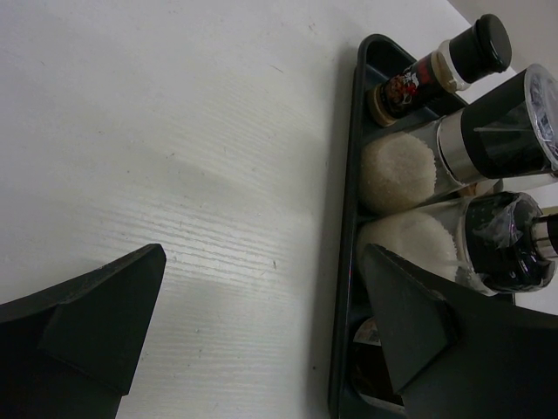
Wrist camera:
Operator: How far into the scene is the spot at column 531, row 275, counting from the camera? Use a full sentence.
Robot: In camera coordinates, the spot at column 531, row 275 has a depth of 7.2 inches.
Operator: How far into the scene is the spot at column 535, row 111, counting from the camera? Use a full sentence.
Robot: In camera coordinates, the spot at column 535, row 111 has a depth of 6.8 inches.
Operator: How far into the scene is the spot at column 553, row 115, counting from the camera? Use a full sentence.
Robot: In camera coordinates, the spot at column 553, row 115 has a depth of 7.1 inches.
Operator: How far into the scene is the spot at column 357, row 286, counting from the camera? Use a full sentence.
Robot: In camera coordinates, the spot at column 357, row 286 has a depth of 10.2 inches.
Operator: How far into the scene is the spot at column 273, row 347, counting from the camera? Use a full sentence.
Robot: In camera coordinates, the spot at column 273, row 347 has a depth of 8.3 inches.
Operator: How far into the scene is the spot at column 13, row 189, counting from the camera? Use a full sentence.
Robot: In camera coordinates, the spot at column 13, row 189 has a depth of 6.1 inches.
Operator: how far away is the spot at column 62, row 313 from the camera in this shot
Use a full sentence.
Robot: In camera coordinates, the spot at column 62, row 313 has a depth of 3.1 inches.
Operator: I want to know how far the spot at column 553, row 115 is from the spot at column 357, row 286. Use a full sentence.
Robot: Between the spot at column 553, row 115 and the spot at column 357, row 286, the distance is 6.2 inches.
